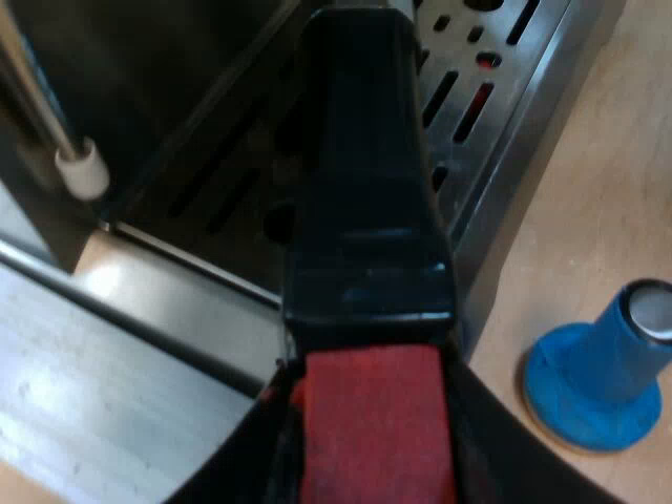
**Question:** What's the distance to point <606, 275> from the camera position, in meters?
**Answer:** Close to 0.283 m.

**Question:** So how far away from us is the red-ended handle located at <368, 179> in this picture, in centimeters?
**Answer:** 10.5 cm or so.

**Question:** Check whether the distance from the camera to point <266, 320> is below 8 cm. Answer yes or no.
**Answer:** no

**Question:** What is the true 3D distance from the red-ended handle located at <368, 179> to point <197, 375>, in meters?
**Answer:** Roughly 0.119 m in a straight line.

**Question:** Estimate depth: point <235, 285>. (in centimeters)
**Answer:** The depth is 21.5 cm.

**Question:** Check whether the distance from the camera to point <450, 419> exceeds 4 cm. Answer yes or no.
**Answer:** yes

